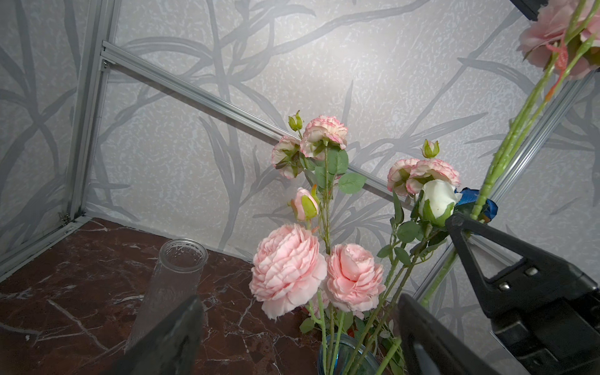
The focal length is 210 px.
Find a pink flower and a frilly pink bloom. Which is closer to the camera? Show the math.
Pink flower: at (290, 266), depth ≈ 16.7 cm
Frilly pink bloom: at (326, 127), depth ≈ 31.4 cm
Depths: 16.7 < 31.4
Closer: pink flower
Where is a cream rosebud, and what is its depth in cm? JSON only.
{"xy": [440, 198], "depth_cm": 28.3}
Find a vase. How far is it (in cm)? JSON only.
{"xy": [369, 360], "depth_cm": 28.3}
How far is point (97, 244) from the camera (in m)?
0.493
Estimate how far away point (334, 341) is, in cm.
28.3
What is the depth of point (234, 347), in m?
0.436
